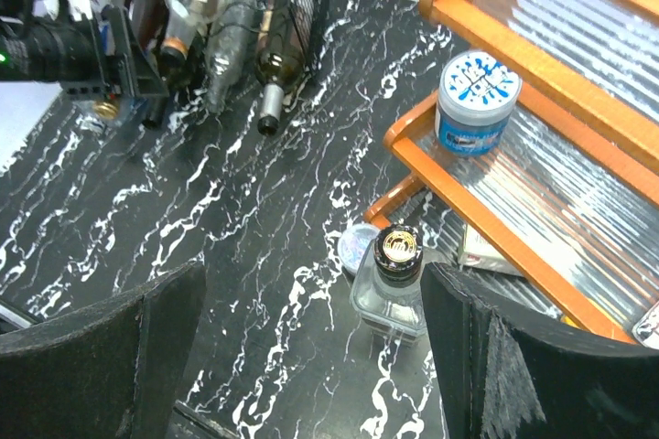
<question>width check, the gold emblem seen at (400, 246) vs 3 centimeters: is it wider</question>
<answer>nope</answer>
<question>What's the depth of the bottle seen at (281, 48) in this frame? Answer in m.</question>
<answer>Somewhere near 0.569 meters.</answer>
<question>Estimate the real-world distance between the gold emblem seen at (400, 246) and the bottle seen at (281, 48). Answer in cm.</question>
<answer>Around 44.9 centimeters, point to point.</answer>
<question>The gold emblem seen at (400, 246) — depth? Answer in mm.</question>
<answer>Approximately 226 millimeters.</answer>
